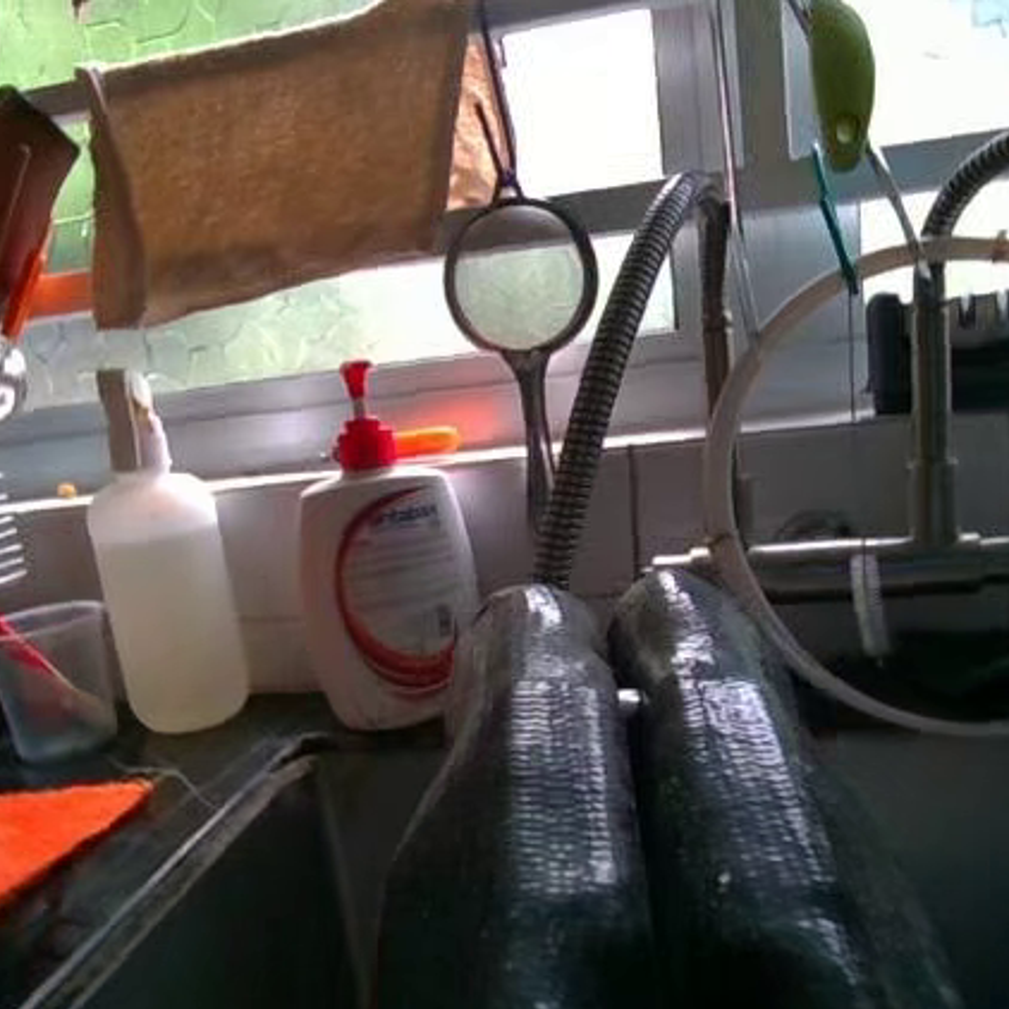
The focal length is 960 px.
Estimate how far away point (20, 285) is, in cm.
51.5
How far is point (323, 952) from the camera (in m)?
0.494
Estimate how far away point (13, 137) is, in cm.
50.3
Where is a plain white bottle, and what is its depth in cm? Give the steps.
Location: (163, 589)
Edge pixels: (121, 368), (195, 731)
Size in pixels = sqrt((195 - 121)^2 + (731 - 368)^2) = 370 px
True size ≈ 20.3 cm
Depth = focal length * true size / size in pixels = 960 * 20.3 / 370 = 52.7 cm
